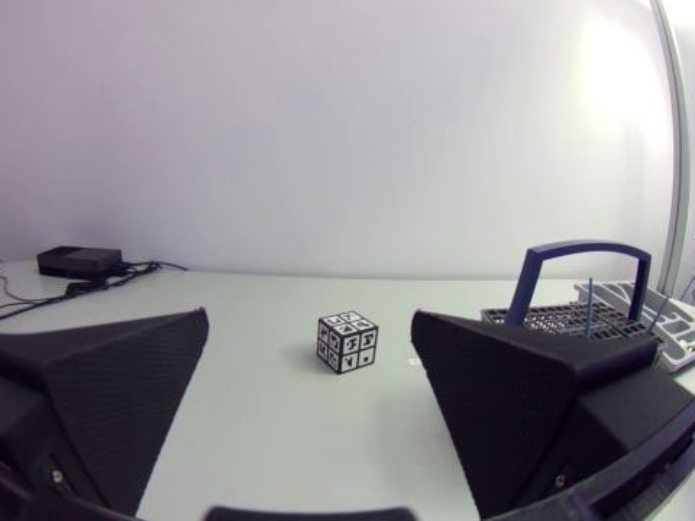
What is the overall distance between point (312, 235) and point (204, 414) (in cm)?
54.5

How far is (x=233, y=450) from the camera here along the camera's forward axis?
271 millimetres

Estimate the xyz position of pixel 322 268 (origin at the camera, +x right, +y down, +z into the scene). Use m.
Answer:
(-0.063, 0.020, 0.826)

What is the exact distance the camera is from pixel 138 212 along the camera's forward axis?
74.6cm

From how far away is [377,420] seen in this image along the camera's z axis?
33.9 centimetres

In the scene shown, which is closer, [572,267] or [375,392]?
[375,392]

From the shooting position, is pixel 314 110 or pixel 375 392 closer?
pixel 375 392

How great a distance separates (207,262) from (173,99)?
442mm

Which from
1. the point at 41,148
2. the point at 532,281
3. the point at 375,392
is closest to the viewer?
the point at 532,281

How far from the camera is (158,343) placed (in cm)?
6.7

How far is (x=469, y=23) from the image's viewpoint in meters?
0.666

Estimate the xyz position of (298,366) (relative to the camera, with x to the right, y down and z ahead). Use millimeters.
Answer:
(-64, 148, 434)

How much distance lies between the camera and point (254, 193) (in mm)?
759

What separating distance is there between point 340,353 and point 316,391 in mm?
59

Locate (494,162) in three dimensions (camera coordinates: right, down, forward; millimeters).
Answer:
(395, -248, 781)

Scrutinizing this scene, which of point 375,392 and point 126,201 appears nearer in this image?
point 375,392

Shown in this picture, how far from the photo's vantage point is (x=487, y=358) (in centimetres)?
7.0

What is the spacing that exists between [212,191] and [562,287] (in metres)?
0.988

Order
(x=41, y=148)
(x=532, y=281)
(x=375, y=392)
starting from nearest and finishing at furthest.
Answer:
1. (x=532, y=281)
2. (x=375, y=392)
3. (x=41, y=148)

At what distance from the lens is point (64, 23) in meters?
0.531

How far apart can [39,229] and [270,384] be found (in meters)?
0.996

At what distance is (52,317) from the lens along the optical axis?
425 mm

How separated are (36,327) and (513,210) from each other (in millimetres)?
1130
